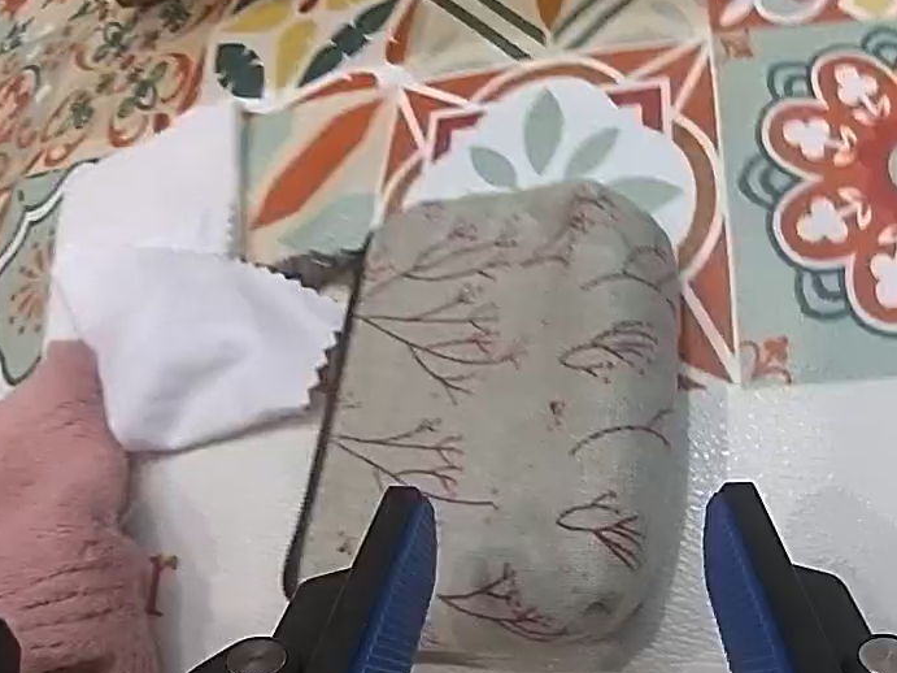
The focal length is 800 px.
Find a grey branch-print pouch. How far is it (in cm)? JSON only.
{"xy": [518, 416], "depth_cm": 14.7}
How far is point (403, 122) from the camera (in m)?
0.218
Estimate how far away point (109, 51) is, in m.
0.293
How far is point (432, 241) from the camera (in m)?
0.184
